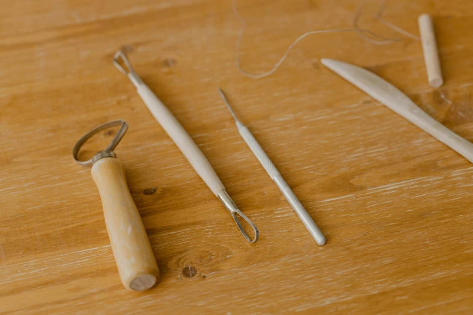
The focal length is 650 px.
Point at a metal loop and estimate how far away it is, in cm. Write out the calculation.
Position in the image: (95, 132)
Edges: (73, 157), (125, 122)
Apparent span = sqrt((125 - 73)**2 + (157 - 122)**2) = 63 px
Actual span ~ 4.5 cm
Depth = focal length * actual span / apparent span = 650 * 4.5 / 63 = 46.4 cm
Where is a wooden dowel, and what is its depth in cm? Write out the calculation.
Position in the image: (430, 50)
Edges: (423, 14), (437, 87)
Apparent span = sqrt((437 - 423)**2 + (87 - 14)**2) = 74 px
Actual span ~ 6.1 cm
Depth = focal length * actual span / apparent span = 650 * 6.1 / 74 = 53.6 cm
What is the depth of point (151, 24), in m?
0.60
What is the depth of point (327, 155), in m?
0.48
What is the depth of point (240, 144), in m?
0.49
